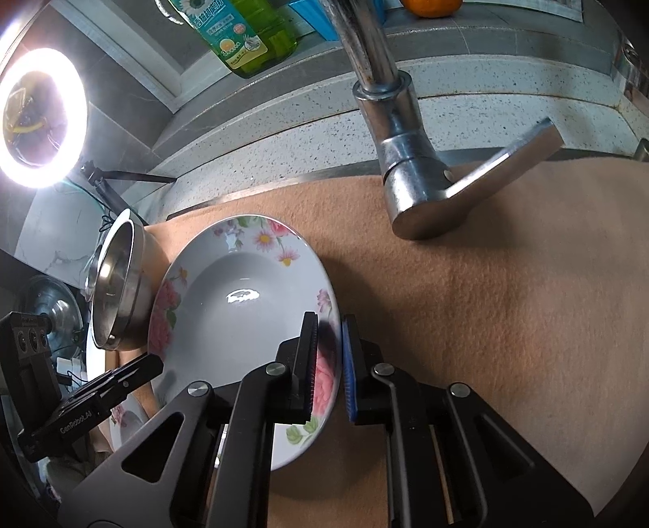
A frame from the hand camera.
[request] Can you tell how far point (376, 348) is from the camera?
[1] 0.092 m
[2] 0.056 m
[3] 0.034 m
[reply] [1] 0.092 m
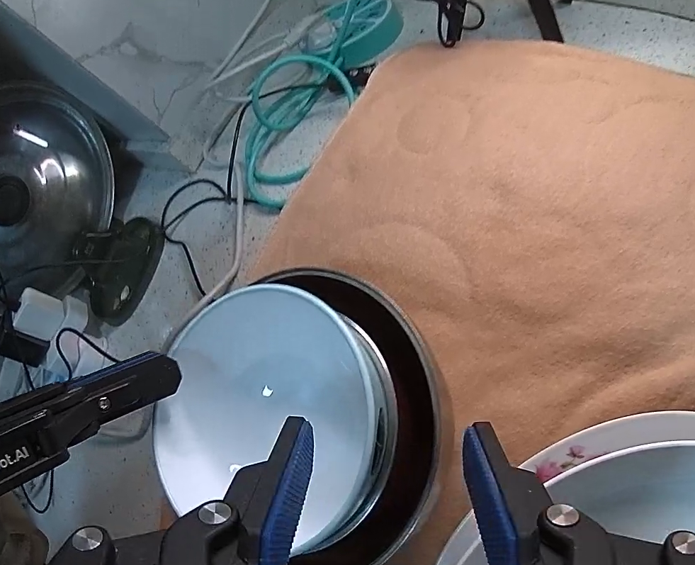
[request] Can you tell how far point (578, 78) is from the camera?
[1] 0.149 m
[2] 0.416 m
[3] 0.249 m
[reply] [3] 0.249 m
